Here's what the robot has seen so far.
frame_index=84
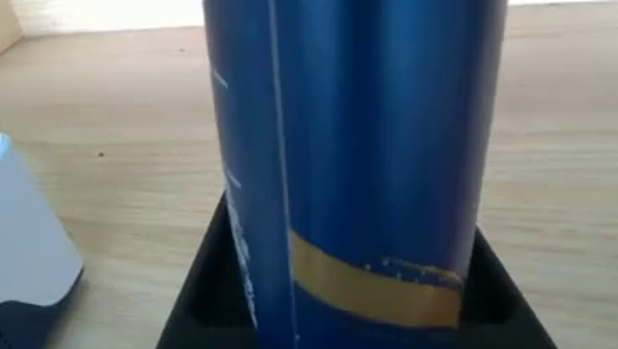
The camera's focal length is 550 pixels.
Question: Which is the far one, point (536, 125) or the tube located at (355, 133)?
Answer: Point (536, 125), I'd say.

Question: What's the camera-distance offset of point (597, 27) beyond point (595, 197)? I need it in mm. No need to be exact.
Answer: About 97 mm further away.

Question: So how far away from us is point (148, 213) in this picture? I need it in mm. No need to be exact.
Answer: That's 248 mm.

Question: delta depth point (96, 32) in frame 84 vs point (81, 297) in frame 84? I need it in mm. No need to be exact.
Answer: Something like 202 mm.

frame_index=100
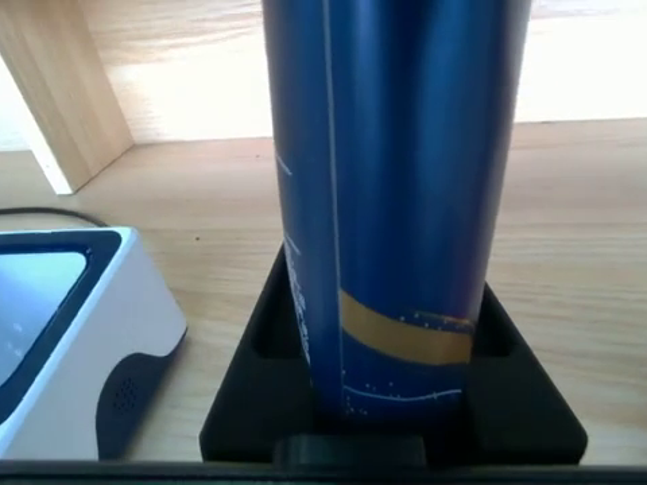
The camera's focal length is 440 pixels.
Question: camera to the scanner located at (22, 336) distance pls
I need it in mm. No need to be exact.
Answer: I'd say 167 mm.

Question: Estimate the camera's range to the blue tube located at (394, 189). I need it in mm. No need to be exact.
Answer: Estimated at 51 mm.

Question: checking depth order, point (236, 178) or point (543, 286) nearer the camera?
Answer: Point (543, 286) is nearer the lens.

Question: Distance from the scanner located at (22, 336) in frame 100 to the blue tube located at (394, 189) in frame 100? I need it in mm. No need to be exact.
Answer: I get 172 mm.

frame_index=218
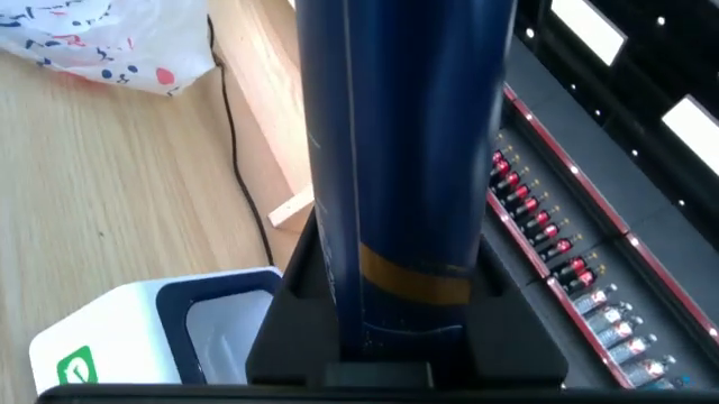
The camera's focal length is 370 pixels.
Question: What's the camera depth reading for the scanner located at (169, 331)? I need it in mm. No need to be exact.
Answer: It's about 157 mm away.

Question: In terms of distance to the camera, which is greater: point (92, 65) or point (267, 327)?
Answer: That's point (92, 65).

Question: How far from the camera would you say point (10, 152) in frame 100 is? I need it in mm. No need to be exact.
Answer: Approximately 506 mm.

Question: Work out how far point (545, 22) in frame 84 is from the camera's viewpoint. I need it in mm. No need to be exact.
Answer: Estimated at 334 mm.

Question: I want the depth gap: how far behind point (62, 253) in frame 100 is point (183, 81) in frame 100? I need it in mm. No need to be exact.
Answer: Around 210 mm, I think.

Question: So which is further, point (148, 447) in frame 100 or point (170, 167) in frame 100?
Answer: Point (170, 167) in frame 100 is further away.

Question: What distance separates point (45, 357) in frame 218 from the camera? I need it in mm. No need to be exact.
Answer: Looks like 156 mm.

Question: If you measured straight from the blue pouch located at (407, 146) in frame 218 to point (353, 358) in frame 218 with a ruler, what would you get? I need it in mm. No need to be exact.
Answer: It comes to 43 mm.

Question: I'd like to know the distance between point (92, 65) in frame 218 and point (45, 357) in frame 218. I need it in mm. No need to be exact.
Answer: 220 mm

